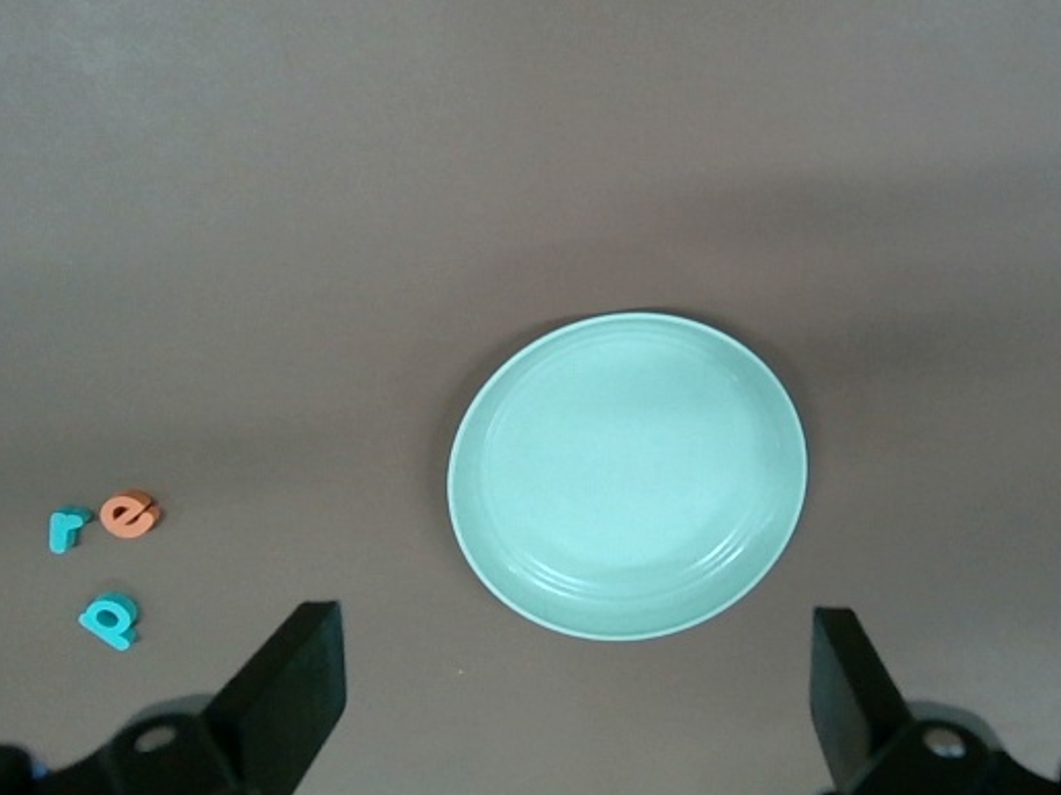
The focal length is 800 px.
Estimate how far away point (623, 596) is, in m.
0.48
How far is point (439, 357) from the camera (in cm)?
43.1
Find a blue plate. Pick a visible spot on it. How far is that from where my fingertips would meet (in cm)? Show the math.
Where the fingertips would meet: pixel (585, 625), depth ≈ 16.4 cm
Blue plate: pixel (629, 456), depth ≈ 45.6 cm
Ahead = object depth - fingertip depth = 45.6 - 16.4 = 29.2 cm
Right of the fingertips ≈ 0.6 cm
Down from the fingertips ≈ 1.0 cm
Distance = √(ahead² + right² + down²) = √(29.2² + 0.6² + 1.0²) = 29.2 cm
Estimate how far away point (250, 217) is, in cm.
39.9
